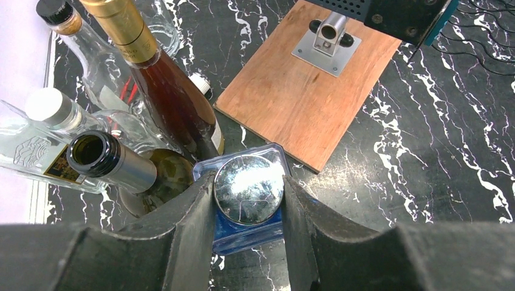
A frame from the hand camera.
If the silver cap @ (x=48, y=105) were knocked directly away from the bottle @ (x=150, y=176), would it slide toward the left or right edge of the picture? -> Left.
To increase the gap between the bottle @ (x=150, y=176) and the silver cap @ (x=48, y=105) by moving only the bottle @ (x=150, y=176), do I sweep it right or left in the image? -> Right.
